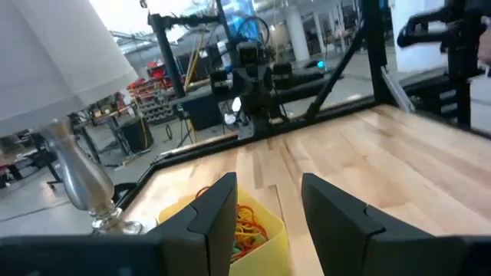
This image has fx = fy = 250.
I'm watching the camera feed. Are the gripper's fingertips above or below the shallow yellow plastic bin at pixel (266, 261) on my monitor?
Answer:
Above
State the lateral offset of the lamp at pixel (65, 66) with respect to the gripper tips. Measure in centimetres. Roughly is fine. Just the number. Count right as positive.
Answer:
-21
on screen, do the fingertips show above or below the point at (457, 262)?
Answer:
Above
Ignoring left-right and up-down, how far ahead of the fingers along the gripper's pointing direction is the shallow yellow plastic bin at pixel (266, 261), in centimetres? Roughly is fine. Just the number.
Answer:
9
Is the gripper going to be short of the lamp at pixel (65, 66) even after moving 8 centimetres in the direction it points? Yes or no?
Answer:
Yes
